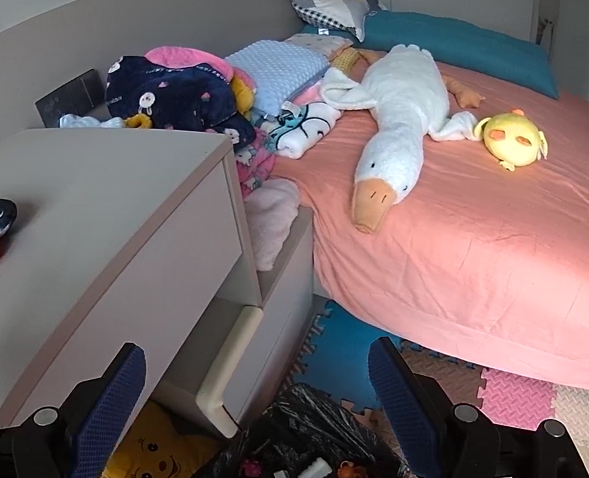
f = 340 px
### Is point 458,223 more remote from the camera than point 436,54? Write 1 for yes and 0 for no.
0

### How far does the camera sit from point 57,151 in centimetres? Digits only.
38.9

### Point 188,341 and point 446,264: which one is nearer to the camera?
point 188,341

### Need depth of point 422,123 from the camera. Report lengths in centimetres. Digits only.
79.4

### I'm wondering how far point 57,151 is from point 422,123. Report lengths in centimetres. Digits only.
79.0

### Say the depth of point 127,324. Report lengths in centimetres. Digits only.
26.7

